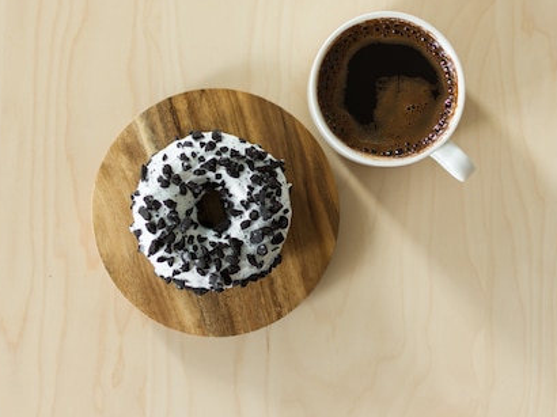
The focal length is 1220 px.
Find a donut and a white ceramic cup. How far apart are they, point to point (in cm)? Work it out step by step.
Donut: pixel (211, 212), depth ≈ 63.3 cm
White ceramic cup: pixel (435, 147), depth ≈ 62.3 cm
Gap in the image plane ≈ 12.0 cm
Depth gap = 63.3 − 62.3 = 1.0 cm
Total distance = √(gap in the image plane² + depth gap²) = √(12.0² + 1.0²) = 12.0 cm
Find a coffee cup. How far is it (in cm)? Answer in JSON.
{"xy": [389, 93], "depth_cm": 65.0}
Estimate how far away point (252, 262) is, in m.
0.60
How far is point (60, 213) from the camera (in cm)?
65.7
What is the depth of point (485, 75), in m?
0.67
